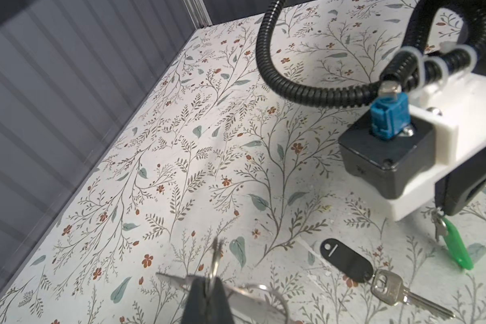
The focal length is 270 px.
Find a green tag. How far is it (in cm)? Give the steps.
Pixel: (456, 249)
Opposite edges: (446, 227), (467, 269)
Span in pixels = √((467 − 446)² + (269 − 227)²) = 47 px
True span ≈ 3.9 cm
Distance = focal length × true span / span in pixels = 270 × 3.9 / 47 = 22.4 cm
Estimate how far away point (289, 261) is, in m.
0.280
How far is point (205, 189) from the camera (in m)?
0.391
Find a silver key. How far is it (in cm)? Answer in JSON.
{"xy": [389, 288], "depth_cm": 23.0}
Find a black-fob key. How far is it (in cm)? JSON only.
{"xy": [346, 260], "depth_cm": 25.6}
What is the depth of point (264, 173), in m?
0.366
